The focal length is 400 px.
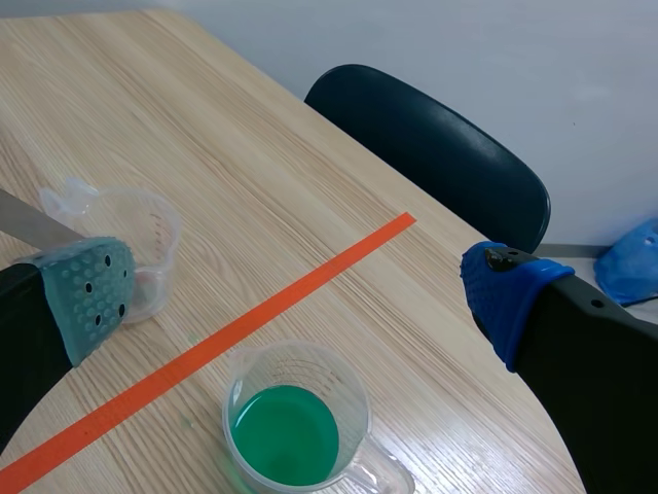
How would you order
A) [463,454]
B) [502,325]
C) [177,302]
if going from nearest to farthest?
1. [502,325]
2. [463,454]
3. [177,302]

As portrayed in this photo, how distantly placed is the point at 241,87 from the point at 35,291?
2.080ft

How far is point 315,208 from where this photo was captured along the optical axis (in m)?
0.50

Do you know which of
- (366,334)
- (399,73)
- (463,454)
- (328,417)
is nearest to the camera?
(328,417)

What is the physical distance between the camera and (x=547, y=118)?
1137 mm

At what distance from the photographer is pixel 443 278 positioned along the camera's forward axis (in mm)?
470

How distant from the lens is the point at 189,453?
28.9 cm

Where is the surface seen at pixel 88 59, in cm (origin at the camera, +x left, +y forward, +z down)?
(37.4, 60.1, -28.1)

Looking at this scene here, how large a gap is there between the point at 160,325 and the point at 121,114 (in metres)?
0.33

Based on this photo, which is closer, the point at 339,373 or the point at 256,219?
the point at 339,373

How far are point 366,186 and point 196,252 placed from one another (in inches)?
9.76

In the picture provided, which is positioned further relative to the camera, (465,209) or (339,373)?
(465,209)

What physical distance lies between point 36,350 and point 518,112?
123.1cm

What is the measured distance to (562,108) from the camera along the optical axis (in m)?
1.12

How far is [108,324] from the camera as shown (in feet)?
0.33

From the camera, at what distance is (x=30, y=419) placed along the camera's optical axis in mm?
281

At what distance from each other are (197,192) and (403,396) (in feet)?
1.03

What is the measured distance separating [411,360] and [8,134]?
516 mm

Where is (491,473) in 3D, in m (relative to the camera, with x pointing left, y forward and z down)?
(-0.130, 0.331, 0.191)

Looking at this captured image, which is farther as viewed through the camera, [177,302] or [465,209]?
[465,209]

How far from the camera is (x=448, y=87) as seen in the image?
100.8cm

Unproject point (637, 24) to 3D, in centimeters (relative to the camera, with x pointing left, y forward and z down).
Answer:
(-73.6, 96.8, -53.8)

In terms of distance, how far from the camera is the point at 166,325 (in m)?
0.35
